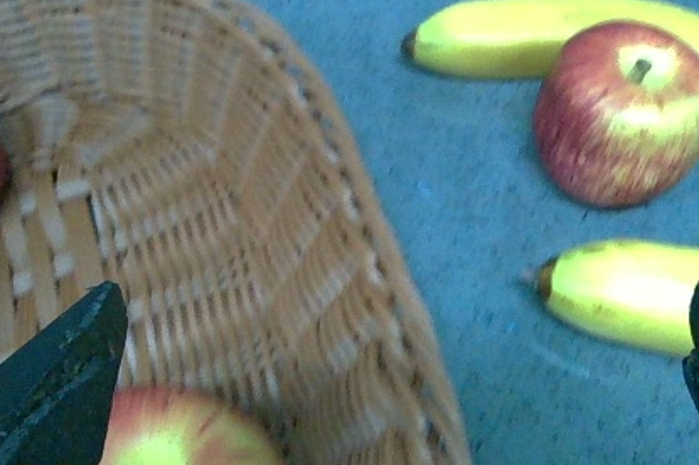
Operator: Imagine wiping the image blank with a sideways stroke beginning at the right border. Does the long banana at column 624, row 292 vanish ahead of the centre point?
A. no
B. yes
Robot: B
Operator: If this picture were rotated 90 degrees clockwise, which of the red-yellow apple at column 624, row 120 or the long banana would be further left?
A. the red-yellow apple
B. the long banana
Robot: B
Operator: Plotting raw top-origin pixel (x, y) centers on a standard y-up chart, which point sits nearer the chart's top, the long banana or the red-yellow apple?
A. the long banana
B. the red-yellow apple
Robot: A
